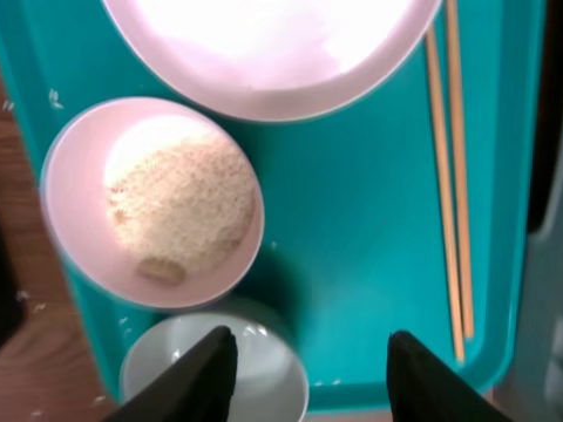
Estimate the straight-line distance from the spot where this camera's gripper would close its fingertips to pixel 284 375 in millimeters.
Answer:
203

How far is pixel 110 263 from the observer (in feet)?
0.790

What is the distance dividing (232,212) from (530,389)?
229 mm

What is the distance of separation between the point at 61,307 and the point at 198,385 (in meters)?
0.278

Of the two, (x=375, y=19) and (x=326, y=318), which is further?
(x=326, y=318)

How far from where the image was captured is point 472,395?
60 mm

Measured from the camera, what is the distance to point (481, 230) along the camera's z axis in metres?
0.245

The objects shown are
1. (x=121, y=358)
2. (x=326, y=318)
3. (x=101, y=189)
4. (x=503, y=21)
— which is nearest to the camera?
(x=503, y=21)

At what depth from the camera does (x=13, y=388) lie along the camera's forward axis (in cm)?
32.9

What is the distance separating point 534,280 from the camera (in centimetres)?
22.9

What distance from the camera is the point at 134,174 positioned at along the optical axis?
0.797ft

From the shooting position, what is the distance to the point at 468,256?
0.811 ft

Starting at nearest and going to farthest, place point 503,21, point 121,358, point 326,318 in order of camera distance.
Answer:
point 503,21 → point 326,318 → point 121,358

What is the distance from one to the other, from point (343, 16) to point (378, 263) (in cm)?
15.6

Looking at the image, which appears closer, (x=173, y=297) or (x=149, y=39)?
(x=149, y=39)

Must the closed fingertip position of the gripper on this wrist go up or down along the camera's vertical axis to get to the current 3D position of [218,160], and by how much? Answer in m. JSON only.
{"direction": "up", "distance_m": 0.065}

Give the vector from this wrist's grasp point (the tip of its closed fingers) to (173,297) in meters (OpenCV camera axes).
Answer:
(-0.073, 0.019, 0.145)

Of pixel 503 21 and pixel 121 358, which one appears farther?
pixel 121 358

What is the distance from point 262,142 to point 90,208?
111 millimetres

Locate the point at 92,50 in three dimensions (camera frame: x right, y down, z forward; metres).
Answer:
(-0.111, -0.094, 0.233)

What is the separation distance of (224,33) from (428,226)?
0.174m

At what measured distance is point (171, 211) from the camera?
0.244 metres

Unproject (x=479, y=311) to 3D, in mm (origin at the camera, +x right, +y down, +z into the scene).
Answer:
(143, 73, 263)

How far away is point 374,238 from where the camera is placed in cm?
25.3

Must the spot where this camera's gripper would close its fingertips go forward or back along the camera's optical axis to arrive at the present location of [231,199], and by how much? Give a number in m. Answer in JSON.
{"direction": "forward", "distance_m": 0.146}

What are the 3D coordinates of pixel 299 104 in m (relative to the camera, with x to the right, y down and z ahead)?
(0.011, -0.061, 0.219)

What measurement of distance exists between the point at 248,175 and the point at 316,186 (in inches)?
1.73
